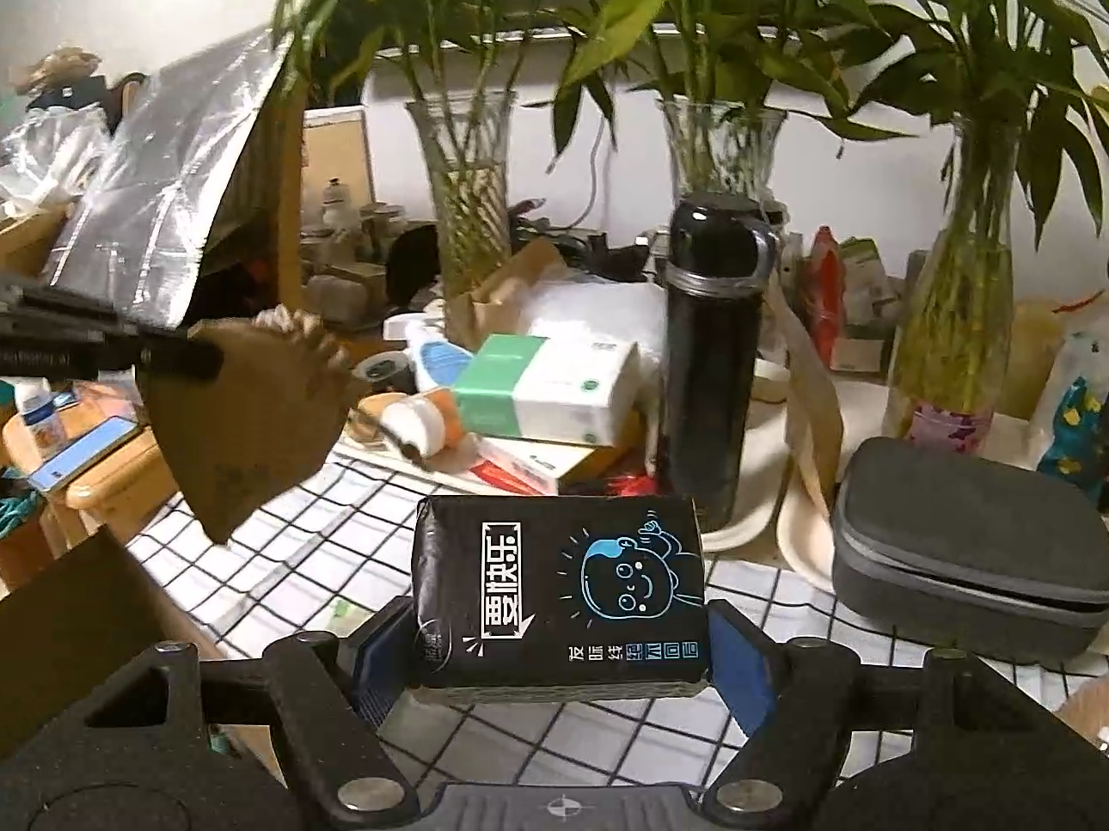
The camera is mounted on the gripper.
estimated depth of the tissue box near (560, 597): 12.5 cm
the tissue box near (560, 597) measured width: 4.1 cm
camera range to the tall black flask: 36.1 cm
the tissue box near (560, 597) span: 5.8 cm
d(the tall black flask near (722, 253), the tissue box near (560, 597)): 29.4 cm
